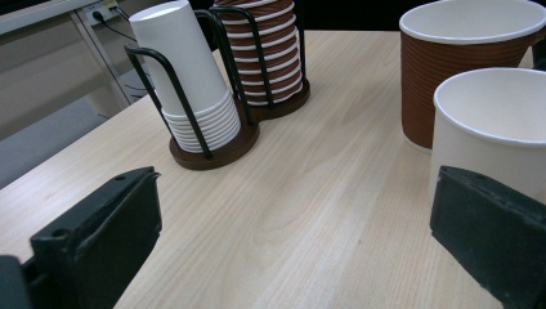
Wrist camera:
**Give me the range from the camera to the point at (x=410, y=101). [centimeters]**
Approx. 24.1 centimeters

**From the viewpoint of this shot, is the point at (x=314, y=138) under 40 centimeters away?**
Yes

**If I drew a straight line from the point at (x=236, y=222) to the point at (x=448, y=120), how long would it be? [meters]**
Approx. 0.173 meters

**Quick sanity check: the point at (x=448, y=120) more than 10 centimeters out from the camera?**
Yes

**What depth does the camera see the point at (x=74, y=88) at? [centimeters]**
Approx. 134.9 centimeters

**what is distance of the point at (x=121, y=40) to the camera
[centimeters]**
Approx. 144.5 centimeters

